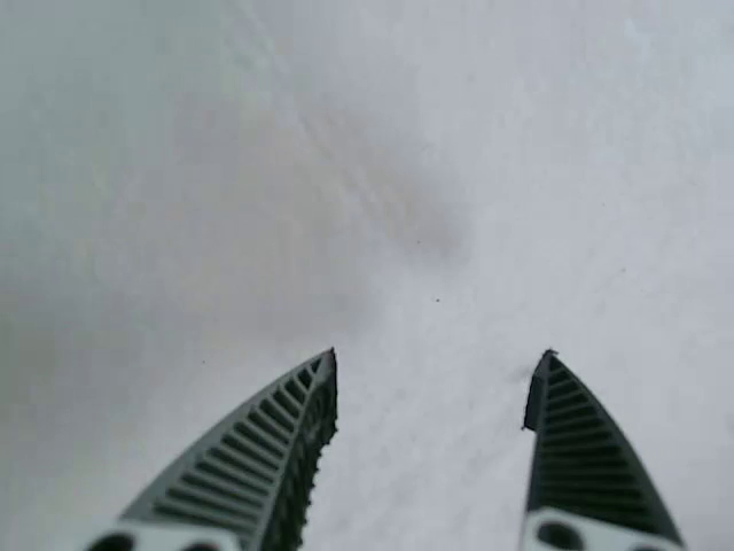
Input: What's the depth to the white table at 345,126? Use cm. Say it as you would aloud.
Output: Fifteen centimetres.
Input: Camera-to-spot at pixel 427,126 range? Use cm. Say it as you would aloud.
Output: Fifteen centimetres.
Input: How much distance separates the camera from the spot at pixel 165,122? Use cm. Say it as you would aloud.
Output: Fourteen centimetres.
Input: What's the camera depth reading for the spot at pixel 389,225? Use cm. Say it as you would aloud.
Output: Fifteen centimetres.
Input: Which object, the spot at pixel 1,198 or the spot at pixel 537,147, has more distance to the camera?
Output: The spot at pixel 537,147.
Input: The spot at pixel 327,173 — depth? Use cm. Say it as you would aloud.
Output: Fifteen centimetres.
